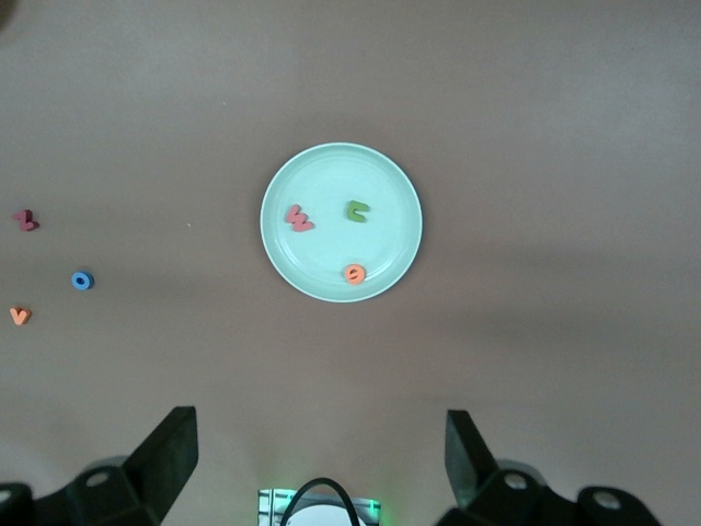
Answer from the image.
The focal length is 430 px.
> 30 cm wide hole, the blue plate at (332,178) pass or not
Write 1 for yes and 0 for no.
1
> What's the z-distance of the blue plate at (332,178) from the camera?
20.7 in
